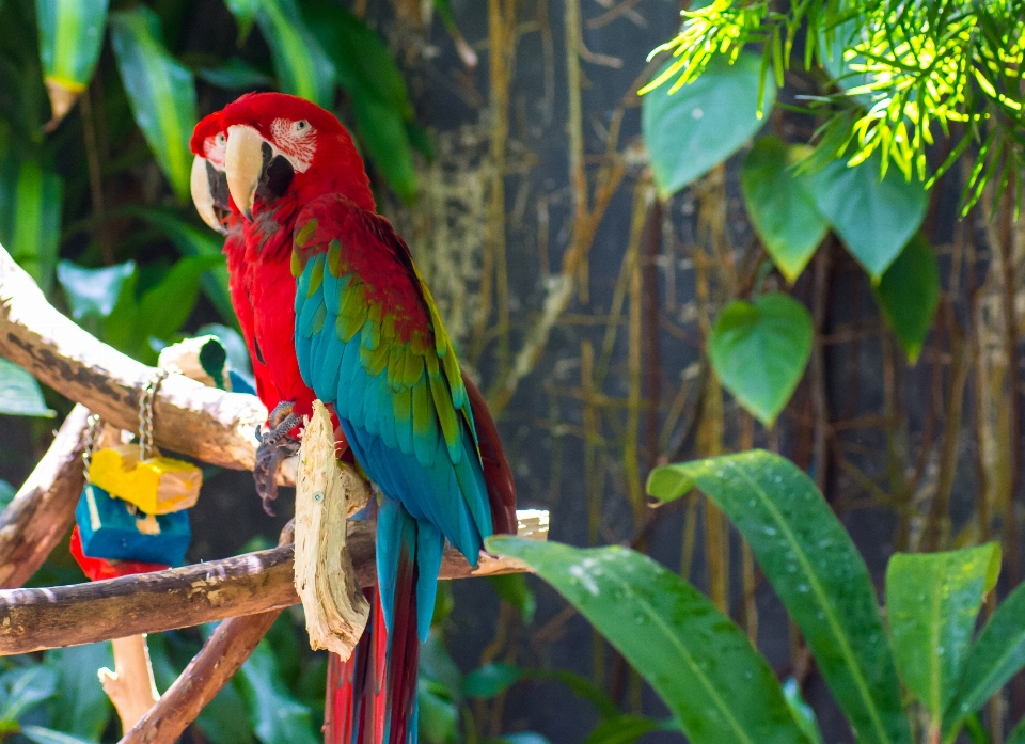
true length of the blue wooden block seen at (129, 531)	11cm.
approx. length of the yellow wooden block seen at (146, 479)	11cm.
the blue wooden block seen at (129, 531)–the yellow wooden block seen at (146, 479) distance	5cm.
